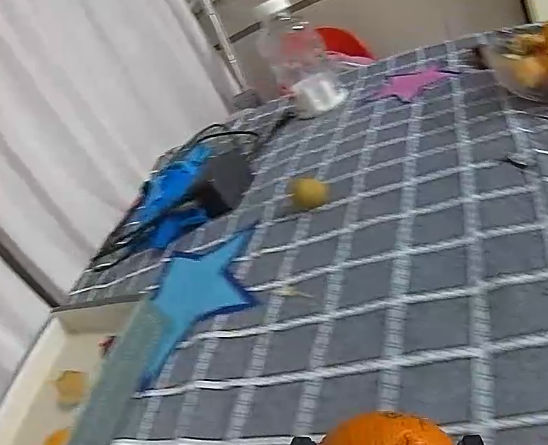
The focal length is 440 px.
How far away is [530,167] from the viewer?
0.818 feet

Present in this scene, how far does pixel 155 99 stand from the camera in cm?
143.6

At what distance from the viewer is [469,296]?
0.641ft

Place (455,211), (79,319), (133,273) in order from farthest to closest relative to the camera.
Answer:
(133,273)
(79,319)
(455,211)

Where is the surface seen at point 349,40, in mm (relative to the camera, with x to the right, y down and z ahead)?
(204, -595, 1323)

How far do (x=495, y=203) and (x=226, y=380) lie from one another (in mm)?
192

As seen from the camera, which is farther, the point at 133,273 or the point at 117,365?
the point at 133,273

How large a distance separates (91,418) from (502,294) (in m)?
0.263

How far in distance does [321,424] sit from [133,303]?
205mm

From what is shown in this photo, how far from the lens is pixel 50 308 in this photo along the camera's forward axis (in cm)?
82.0

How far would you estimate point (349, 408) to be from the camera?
0.183 metres

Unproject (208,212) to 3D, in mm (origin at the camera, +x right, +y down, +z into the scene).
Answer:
(-66, -12, 440)

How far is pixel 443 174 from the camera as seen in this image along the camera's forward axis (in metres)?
0.293

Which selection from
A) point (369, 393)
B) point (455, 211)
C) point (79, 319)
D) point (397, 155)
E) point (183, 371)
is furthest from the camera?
point (79, 319)

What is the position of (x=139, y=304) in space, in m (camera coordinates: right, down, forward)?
(-0.101, 0.055, 0.313)

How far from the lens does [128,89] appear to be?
52.44 inches

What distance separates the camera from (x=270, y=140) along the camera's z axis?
0.550 meters

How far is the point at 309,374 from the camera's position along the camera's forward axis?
8.41 inches

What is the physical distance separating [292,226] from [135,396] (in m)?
0.173

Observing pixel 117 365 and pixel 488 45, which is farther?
pixel 488 45

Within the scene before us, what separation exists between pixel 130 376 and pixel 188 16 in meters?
1.582

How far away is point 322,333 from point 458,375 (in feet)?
0.277

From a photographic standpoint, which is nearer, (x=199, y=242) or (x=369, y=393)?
(x=369, y=393)
